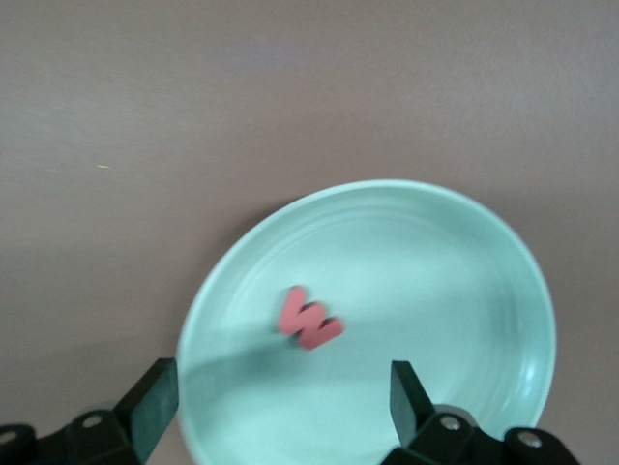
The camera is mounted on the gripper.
> If I want the fingers aimed exactly at the green plate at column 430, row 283, how do I shift them without going forward, in cm? Reply in plain English.
Roughly 7.7 centimetres right and 2.7 centimetres up.
> Would the green plate remain out ahead of the end effector after it moves 2.1 centimetres forward? Write 1 for yes and 0 for no.
1
